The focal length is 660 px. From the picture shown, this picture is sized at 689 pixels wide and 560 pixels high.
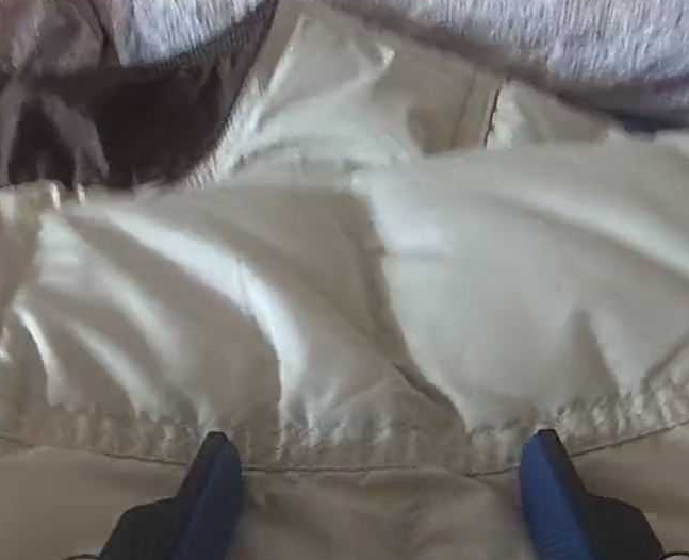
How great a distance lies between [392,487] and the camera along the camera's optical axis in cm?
12.1

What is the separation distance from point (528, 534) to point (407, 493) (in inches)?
0.96

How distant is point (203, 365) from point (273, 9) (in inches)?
6.36

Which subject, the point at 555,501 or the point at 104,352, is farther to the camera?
the point at 104,352

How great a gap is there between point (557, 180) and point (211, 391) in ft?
0.327

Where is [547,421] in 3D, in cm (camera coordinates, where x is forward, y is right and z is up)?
(12.5, 4.1, -2.8)

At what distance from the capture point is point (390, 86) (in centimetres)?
21.9

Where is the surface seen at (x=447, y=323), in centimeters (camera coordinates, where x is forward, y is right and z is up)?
(14.3, 2.3, -0.9)

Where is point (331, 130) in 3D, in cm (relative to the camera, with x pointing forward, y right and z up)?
(21.6, -0.5, 5.0)

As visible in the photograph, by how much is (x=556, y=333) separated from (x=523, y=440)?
0.025 metres

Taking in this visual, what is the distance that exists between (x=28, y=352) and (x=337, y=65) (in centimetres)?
14.5

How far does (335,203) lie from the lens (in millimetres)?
177

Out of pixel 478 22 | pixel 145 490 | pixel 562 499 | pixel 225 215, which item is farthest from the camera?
pixel 478 22

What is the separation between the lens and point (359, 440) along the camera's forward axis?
0.127 meters

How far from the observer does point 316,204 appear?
175mm

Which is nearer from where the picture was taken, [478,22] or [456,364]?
[456,364]

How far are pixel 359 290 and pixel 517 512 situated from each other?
0.209 ft

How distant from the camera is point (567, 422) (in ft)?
0.406

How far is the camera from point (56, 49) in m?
0.279

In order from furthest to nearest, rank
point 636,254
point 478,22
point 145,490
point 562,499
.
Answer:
point 478,22
point 636,254
point 145,490
point 562,499

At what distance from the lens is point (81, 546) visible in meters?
0.107

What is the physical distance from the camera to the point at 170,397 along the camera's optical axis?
132 millimetres

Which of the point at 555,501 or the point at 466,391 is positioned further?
the point at 466,391
